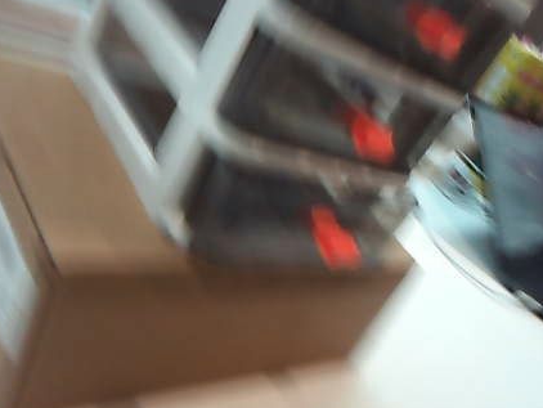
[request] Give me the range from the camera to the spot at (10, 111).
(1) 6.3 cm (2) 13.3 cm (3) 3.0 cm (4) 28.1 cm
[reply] 4
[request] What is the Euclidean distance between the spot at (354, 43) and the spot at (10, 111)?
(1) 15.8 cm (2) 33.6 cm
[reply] 1
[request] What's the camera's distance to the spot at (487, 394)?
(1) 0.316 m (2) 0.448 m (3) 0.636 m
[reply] 2
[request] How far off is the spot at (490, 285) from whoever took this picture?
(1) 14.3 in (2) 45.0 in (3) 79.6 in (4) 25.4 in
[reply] 4
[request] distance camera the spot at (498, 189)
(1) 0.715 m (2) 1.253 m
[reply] 1
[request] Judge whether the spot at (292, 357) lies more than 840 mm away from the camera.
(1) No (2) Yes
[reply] 1
